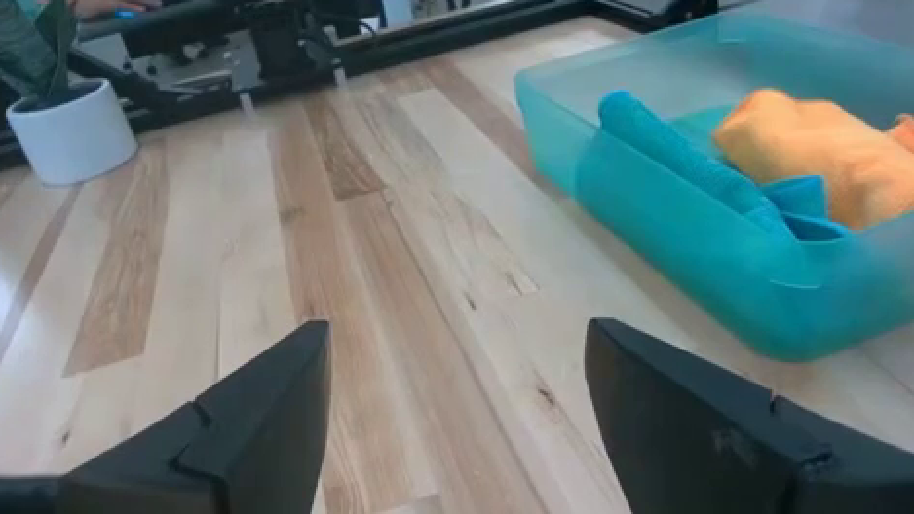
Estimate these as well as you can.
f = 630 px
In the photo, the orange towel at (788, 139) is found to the right of the gripper.
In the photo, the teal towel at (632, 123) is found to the right of the gripper.
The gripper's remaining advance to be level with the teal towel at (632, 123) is 23.3cm.
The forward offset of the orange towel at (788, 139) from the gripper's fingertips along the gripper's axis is 24.6cm.
